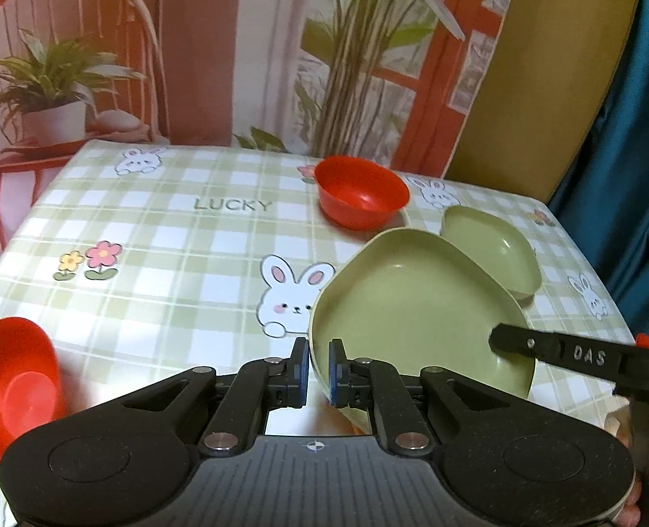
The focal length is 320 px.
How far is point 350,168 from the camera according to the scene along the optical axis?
398 mm

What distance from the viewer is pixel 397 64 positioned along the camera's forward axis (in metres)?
0.40

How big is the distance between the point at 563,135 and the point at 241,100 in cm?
60.0

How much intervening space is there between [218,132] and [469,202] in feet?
1.39

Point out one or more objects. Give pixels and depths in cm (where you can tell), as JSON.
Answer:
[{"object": "red bowl", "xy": [362, 197], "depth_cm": 41.0}, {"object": "printed backdrop", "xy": [192, 62], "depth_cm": 36.9}, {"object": "table", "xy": [171, 236], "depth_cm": 31.0}, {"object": "teal curtain", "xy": [627, 149]}, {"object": "large green plate", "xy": [414, 318], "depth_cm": 19.3}]

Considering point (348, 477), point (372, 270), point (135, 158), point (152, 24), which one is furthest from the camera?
point (135, 158)

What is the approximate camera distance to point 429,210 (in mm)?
438

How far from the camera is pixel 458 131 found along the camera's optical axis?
1.604ft

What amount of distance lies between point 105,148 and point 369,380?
20.64 inches

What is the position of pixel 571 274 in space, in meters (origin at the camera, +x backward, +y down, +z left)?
(-0.411, 0.019, -0.395)

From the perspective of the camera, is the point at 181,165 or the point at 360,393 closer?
the point at 360,393

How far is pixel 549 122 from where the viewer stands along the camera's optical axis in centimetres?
46.1

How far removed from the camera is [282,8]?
1.058 ft

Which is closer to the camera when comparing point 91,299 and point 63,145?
point 91,299

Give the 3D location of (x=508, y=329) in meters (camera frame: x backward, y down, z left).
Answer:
(-0.182, 0.043, -0.118)

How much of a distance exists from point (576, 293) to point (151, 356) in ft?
1.77

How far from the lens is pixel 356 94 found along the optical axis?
1.458 ft

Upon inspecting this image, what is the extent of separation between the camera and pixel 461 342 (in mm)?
189
